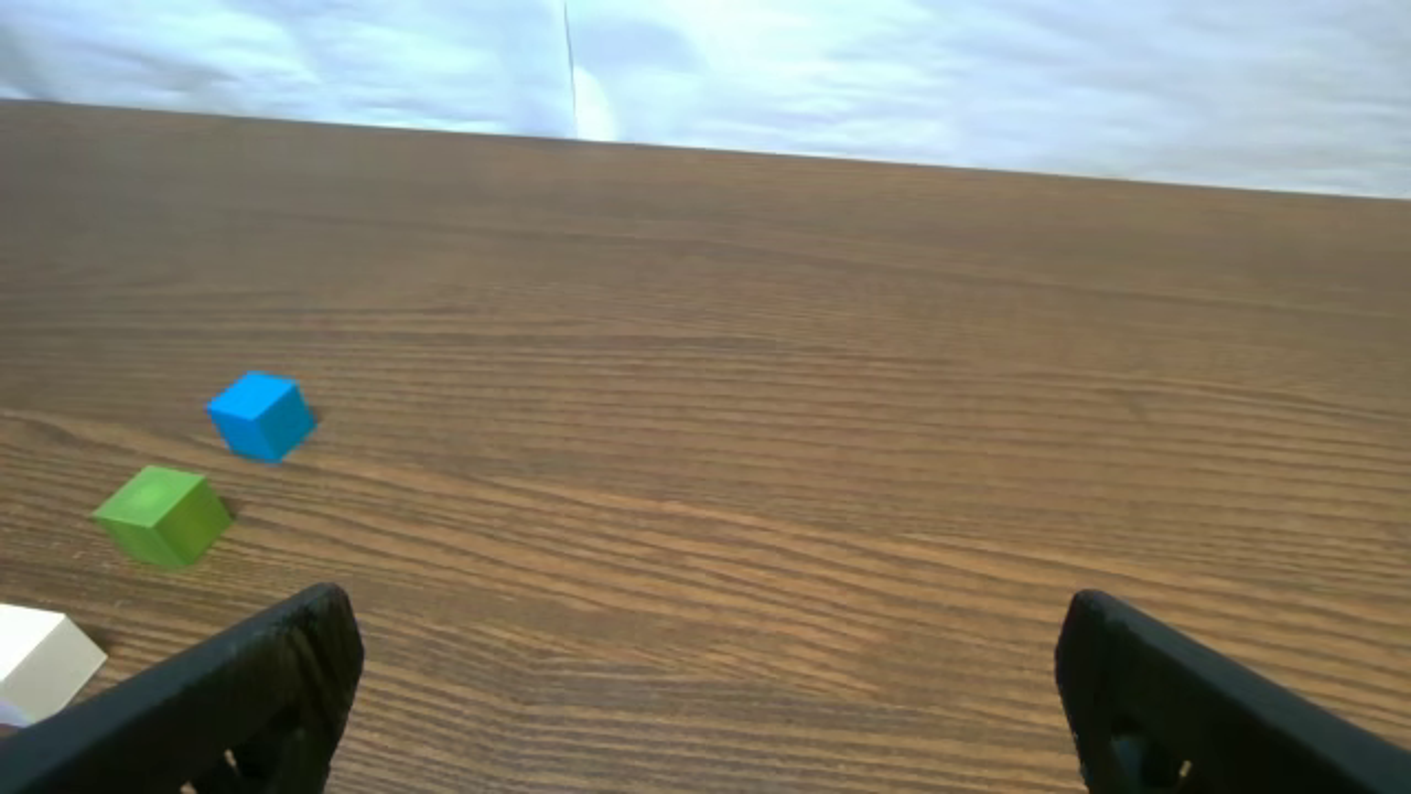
Operator: Would a 20 mm gap between the fingers be too small for the blue cube at (261, 417)? (yes/no)
Robot: Yes
Operator: Would the gripper, opening to 90 mm, be too small for the green cube at (164, 517)? (yes/no)
Robot: No
Operator: Tell me whether the white cube at (51, 658) needs to go down or up in the image to reach the green cube at (164, 517).
Robot: Up
Operator: Should the white cube at (51, 658) be slid right or left to be centred horizontally, assuming the camera doesn't move?
Robot: Right
Operator: Quick one: in the image, is the white cube at (51, 658) down or up from the blue cube at (261, 417)?
Robot: Down
